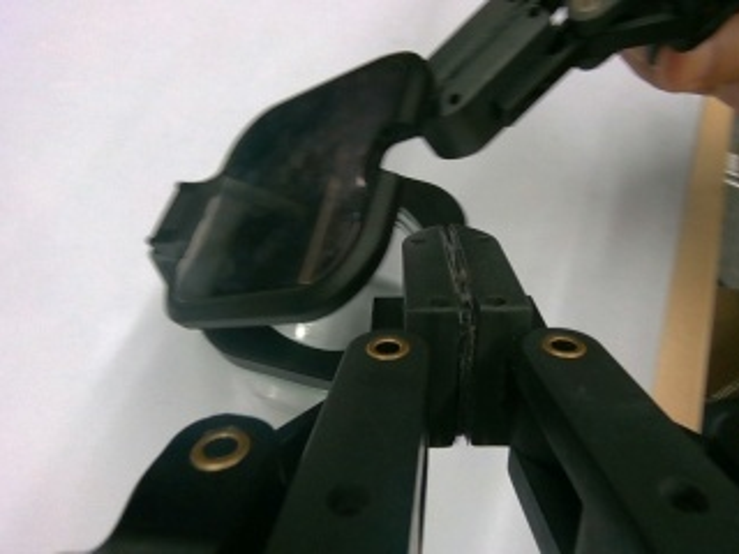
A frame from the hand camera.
Q1. distance camera pixel (652, 109)
In inches, please. Digits only.
A1. 12.0

Q2. distance camera pixel (624, 47)
In inches, please. Digits only.
A2. 4.6

Q3. distance camera pixel (324, 40)
In inches, please. Digits only.
A3. 12.4

Q4. distance camera pixel (252, 437)
In inches, please. Digits only.
A4. 2.5

Q5. distance camera pixel (525, 225)
In inches, please. Digits only.
A5. 10.3

